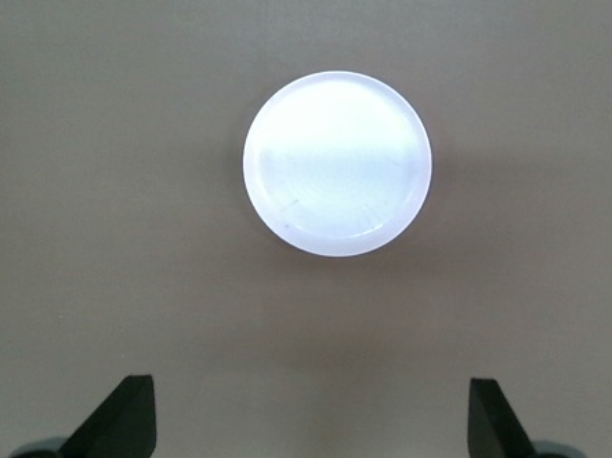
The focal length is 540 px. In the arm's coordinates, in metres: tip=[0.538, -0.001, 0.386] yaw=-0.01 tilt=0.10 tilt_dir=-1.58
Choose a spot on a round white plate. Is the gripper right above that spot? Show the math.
Round white plate: at (339, 156)
Spot straight below the gripper: (338, 176)
Gap right in the image ≈ 0.002 m
Gap up in the image ≈ 0.021 m
Image right, in the arm's axes = (cos(yaw), sin(yaw)) = (cos(-0.01), sin(-0.01)) = (1.000, -0.010)
Image up, in the arm's axes = (-sin(yaw), cos(yaw)) = (0.010, 1.000)
Move = gap right × image right + gap up × image up = 0.002 × (1.000, -0.010) + 0.021 × (0.010, 1.000) = (0.002, 0.021) m
Goal = tip + move = (0.538, -0.001) + (0.002, 0.021) = (0.540, 0.020) m
Distance to move = √(0.002² + 0.021²) = 0.021 m
Lined up (within 0.02 m)? 0.021 ≥ 0.02, so no
